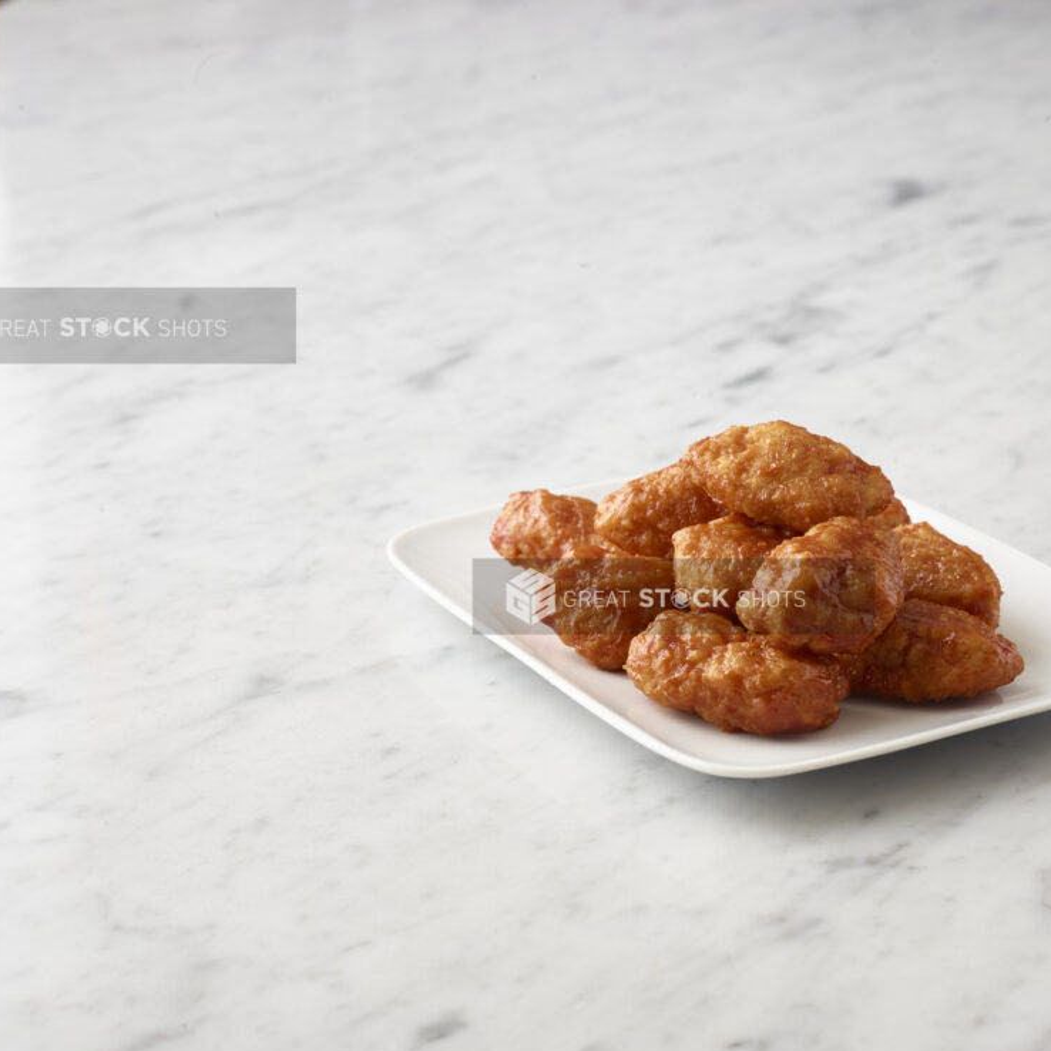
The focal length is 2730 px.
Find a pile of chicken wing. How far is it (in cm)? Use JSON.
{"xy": [762, 584], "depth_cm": 89.8}
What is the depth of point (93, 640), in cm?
101.0
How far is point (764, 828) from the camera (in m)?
0.877
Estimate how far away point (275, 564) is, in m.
1.076
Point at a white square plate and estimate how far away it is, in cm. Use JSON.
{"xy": [866, 729], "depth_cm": 89.7}
